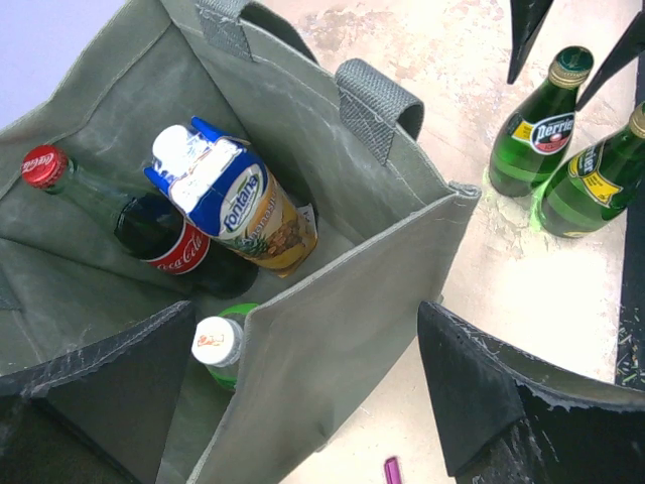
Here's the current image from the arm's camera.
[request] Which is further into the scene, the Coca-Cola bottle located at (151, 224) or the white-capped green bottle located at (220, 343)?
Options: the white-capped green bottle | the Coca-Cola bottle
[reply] the Coca-Cola bottle
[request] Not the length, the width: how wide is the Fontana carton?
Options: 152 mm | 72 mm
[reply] 72 mm
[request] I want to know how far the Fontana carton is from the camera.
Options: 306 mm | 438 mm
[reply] 306 mm
